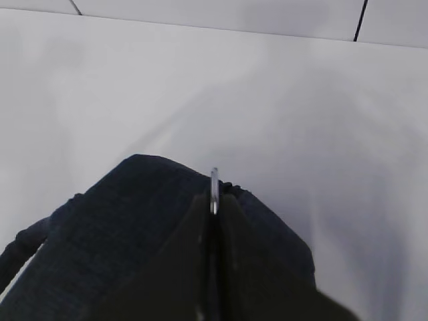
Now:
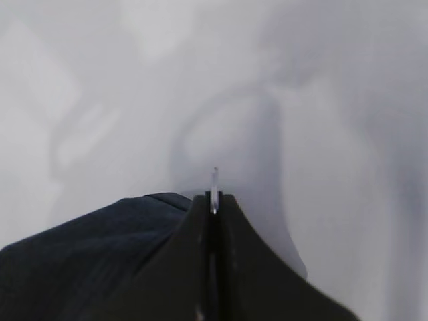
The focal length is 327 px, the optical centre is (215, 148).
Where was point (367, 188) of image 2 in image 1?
[345, 215]
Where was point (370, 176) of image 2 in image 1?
[348, 207]
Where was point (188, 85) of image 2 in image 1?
[216, 122]
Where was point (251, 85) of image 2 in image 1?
[266, 130]
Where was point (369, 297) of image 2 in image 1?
[340, 297]
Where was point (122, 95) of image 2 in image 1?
[161, 121]
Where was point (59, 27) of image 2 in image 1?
[115, 62]
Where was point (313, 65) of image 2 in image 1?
[313, 124]
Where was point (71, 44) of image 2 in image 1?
[124, 76]
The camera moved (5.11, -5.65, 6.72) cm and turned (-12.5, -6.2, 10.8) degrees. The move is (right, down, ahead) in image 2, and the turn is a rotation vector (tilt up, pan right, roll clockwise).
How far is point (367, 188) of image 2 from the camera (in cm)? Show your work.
In image 1: (345, 215)
Lens distortion: small
With the camera's turn undone = (345, 215) rotated by (12.5, 6.2, -10.8) degrees = (390, 115)
Shift in y = 115 - 188 = -73 px
Pixels from centre = 115 - 148 = -33 px
Depth = (focal length × move down - pixels from centre × move ahead) / shift = (327 × (-5.65) - (-33) × 6.72) / (-73) = (-1847.55 - (-221.76)) / (-73) = -1625.79 / (-73) = 22.3 cm
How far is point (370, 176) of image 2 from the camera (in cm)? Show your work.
In image 1: (348, 207)
Lens distortion: small
With the camera's turn undone = (348, 207) rotated by (12.5, 6.2, -10.8) degrees = (393, 106)
Shift in y = 106 - 176 = -70 px
Pixels from centre = 106 - 148 = -42 px
Depth = (focal length × move down - pixels from centre × move ahead) / shift = (327 × (-5.65) - (-42) × 6.72) / (-70) = (-1847.55 - (-282.24)) / (-70) = -1565.31 / (-70) = 22.4 cm
